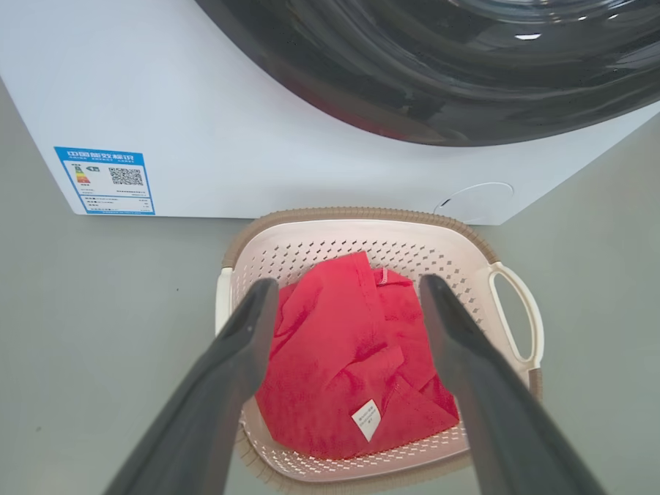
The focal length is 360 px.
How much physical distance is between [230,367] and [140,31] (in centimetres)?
23.9

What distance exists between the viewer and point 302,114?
0.302m

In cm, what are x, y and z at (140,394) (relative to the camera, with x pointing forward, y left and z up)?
(34.1, 17.7, -13.7)

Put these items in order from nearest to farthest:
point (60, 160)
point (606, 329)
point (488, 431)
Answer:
1. point (488, 431)
2. point (60, 160)
3. point (606, 329)

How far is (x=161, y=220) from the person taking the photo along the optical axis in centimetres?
41.8

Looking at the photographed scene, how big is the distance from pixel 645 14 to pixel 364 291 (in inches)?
11.50

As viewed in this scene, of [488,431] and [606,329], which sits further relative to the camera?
[606,329]

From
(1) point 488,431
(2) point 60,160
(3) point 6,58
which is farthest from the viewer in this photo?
(2) point 60,160

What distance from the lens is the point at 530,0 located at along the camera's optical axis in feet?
0.700

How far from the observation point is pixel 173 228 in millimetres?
416

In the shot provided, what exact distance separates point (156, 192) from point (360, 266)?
0.745 feet

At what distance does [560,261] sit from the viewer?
21.19 inches

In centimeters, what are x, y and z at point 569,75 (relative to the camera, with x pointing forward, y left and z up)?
(23.5, -17.1, 12.4)

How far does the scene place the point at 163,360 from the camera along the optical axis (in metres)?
0.358

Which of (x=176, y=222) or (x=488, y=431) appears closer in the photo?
(x=488, y=431)

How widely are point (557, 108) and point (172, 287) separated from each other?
0.397 meters

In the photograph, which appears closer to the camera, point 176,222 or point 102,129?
point 102,129

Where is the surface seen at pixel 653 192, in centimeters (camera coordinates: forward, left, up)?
(68.3, -68.0, 11.6)

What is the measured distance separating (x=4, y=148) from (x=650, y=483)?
0.876 metres

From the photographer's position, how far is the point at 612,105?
0.260 m

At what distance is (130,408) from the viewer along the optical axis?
33.4cm

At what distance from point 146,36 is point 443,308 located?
25.3 centimetres

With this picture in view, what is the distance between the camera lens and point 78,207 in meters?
0.381
